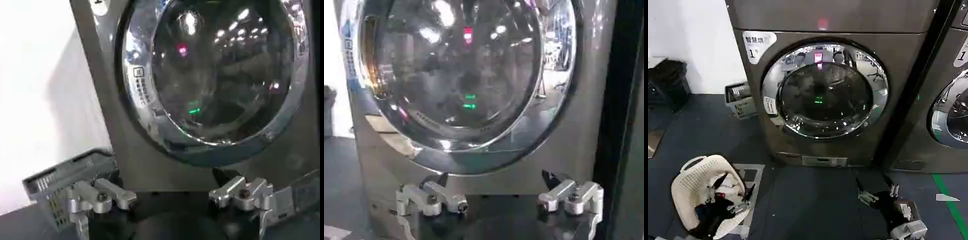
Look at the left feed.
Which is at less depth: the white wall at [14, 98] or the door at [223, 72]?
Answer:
The door
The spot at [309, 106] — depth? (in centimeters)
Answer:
72.4 cm
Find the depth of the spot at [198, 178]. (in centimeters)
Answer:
62.2 cm
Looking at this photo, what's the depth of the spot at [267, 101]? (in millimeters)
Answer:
644 mm
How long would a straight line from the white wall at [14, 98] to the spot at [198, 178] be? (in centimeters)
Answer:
116.5 cm
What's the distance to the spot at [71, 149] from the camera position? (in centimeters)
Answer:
139.0 cm
